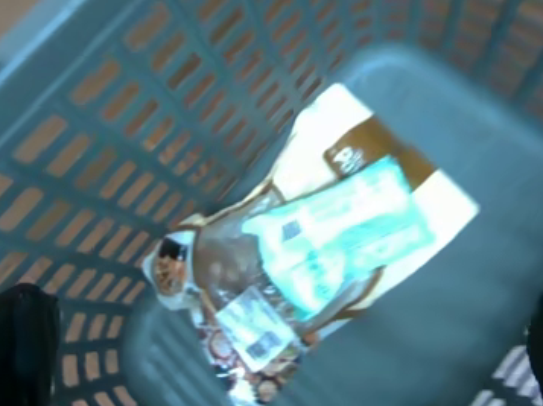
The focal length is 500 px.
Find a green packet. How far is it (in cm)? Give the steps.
Pixel: (350, 228)
Opposite edges: (268, 274), (414, 201)
Apparent size = sqrt((414 - 268)^2 + (274 - 201)^2) = 163 px
Physical size ≈ 11.9 cm
Distance from the camera = focal length * physical size / apparent size = 500 * 11.9 / 163 = 36.5 cm
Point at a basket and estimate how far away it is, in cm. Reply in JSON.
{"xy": [528, 0], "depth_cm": 29.9}
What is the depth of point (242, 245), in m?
0.350
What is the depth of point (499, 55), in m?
0.355
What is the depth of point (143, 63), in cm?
25.9
